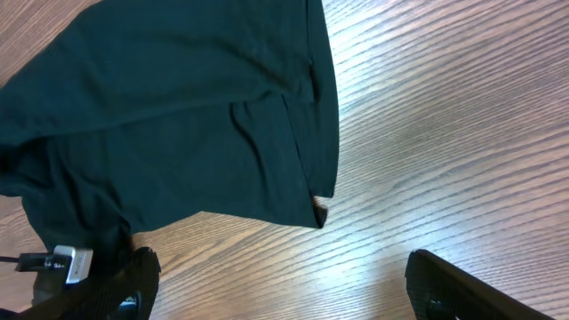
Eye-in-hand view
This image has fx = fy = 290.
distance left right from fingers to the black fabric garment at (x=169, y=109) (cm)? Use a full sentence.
The sideways correction needed to align the end effector with the black fabric garment at (x=169, y=109) is 13.6 cm to the left.
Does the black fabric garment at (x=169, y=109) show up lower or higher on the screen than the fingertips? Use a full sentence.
In the picture, the black fabric garment at (x=169, y=109) appears higher than the fingertips.
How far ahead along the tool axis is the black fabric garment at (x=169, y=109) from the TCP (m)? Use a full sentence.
The black fabric garment at (x=169, y=109) lies ahead of the gripper tips, along the gripper axis, by 0.264 m.
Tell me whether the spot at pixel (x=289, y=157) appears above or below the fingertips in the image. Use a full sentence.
The spot at pixel (x=289, y=157) appears above the fingertips in the image.
